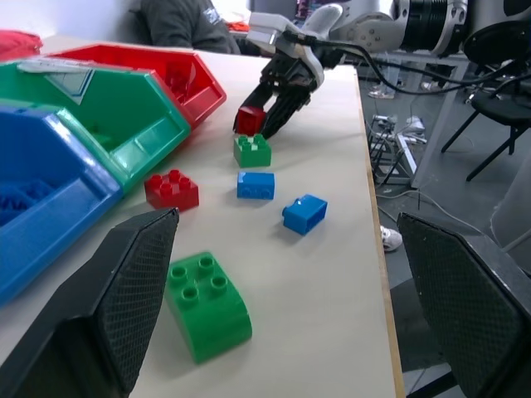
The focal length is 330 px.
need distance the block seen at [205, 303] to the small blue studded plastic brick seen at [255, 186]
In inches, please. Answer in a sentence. The distance from the block seen at [205, 303] to the small blue studded plastic brick seen at [255, 186] is 5.0 in.
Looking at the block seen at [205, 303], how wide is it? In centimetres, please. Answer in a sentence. To fit around the block seen at [205, 303], the fingers should spread 3.3 cm.
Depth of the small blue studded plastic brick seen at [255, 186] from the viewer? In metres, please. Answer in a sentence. The camera is separated from the small blue studded plastic brick seen at [255, 186] by 0.268 m.
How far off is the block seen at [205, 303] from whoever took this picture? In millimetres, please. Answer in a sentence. The range from the camera to the block seen at [205, 303] is 160 mm.
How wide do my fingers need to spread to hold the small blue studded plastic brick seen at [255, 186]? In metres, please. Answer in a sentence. A gripper closing on the small blue studded plastic brick seen at [255, 186] needs an opening of about 0.030 m.
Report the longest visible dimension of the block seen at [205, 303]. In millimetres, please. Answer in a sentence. The object referred to as the block seen at [205, 303] is roughly 54 mm long.
